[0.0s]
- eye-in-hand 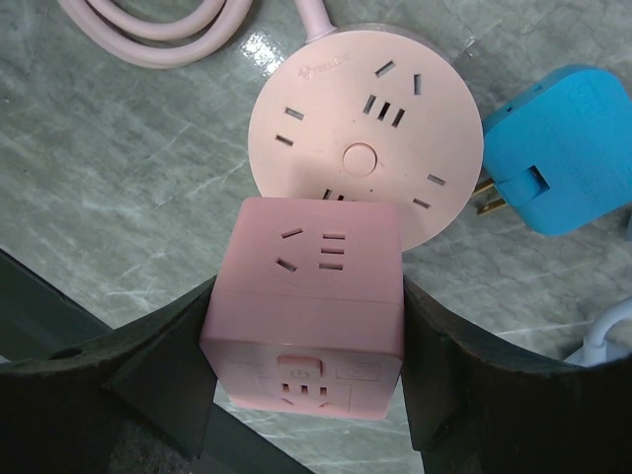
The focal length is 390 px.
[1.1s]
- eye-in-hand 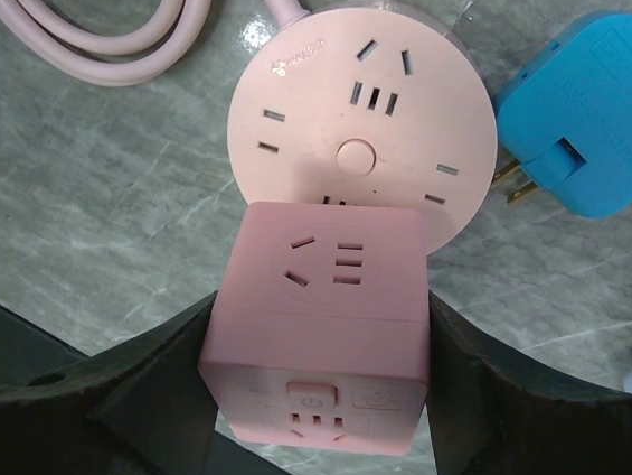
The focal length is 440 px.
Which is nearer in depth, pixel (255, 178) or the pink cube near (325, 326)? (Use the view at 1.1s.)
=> pink cube near (325, 326)
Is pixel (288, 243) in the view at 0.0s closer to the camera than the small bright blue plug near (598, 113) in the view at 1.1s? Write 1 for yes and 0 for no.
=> 1
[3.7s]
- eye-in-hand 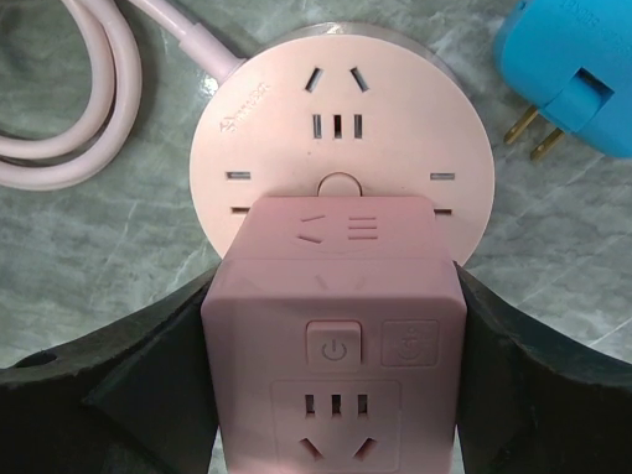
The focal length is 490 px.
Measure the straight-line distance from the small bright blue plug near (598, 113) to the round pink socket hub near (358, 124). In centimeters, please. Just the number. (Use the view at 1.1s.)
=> 8.4
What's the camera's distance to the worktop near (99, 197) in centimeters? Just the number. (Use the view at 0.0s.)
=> 24.0
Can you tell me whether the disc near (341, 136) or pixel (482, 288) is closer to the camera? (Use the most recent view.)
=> pixel (482, 288)
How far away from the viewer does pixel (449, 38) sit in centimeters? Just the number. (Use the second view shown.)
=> 14.3
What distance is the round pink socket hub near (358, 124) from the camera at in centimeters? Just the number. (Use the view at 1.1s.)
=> 15.6
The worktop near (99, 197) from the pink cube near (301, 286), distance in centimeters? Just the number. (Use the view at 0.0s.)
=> 18.5
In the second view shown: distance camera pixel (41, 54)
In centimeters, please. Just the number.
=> 19.0
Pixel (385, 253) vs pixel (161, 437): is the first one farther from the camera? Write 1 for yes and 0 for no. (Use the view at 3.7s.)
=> 1
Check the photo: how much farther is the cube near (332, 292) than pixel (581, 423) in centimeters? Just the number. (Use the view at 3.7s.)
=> 5.3
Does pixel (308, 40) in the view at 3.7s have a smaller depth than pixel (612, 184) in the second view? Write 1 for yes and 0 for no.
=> 1
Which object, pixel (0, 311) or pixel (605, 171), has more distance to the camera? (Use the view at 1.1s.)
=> pixel (0, 311)
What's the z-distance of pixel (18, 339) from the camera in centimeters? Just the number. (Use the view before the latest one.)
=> 31.6
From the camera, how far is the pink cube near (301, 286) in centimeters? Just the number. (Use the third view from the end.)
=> 11.7
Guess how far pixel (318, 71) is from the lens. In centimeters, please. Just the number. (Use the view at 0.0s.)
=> 15.1
